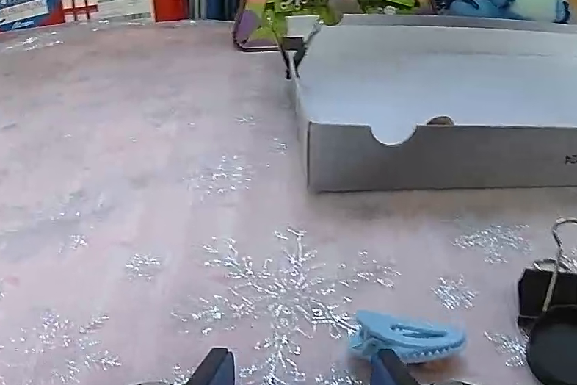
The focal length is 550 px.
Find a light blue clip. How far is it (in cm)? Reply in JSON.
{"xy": [417, 342], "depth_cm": 16.8}
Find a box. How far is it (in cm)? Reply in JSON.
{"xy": [543, 106], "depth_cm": 35.2}
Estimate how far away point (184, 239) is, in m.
0.231
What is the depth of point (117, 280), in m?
0.209
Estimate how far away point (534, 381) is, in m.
0.168
